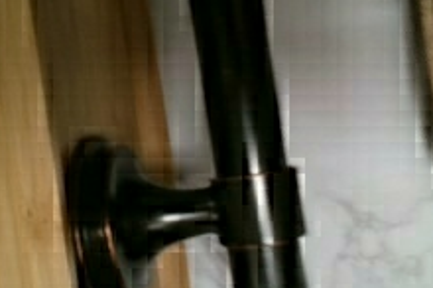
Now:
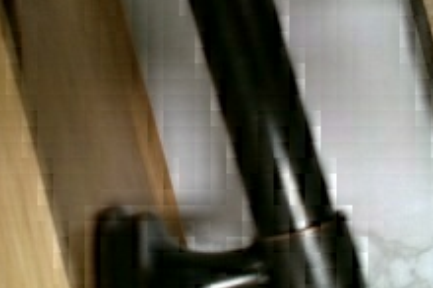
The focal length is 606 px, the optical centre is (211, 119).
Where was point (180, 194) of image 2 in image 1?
[178, 149]
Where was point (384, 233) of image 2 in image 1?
[359, 205]
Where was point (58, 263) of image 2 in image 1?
[46, 159]
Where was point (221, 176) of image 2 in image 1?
hidden
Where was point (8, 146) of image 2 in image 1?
[17, 61]
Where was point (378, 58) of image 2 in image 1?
[373, 44]
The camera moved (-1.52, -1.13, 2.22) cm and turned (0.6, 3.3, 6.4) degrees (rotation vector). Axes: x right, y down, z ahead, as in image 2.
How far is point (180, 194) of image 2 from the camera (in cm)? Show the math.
Match in image 1: (178, 149)
Lens distortion: small
With the camera's turn undone = (178, 149) rotated by (-0.6, -3.3, -6.4) degrees = (147, 161)
Disparity in x = 147 − 180 = -33 px
Pixels from centre = 147 − 211 = -64 px
Depth = (focal length × move right − pixels from centre × move ahead) / disparity = (606 × (-1.52) − (-64) × 2.22) / (-33) = (-921.12 − (-142.08)) / (-33) = -779.04 / (-33) = 23.6 cm
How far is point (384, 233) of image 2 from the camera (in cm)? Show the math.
Match in image 1: (359, 205)
Lens distortion: small
With the camera's turn undone = (359, 205) rotated by (-0.6, -3.3, -6.4) degrees = (332, 195)
Disparity in x = 332 − 384 = -52 px
Pixels from centre = 332 − 211 = 121 px
Depth = (focal length × move right − pixels from centre × move ahead) / disparity = (606 × (-1.52) − 121 × 2.22) / (-52) = (-921.12 − 268.62) / (-52) = -1189.74 / (-52) = 22.9 cm
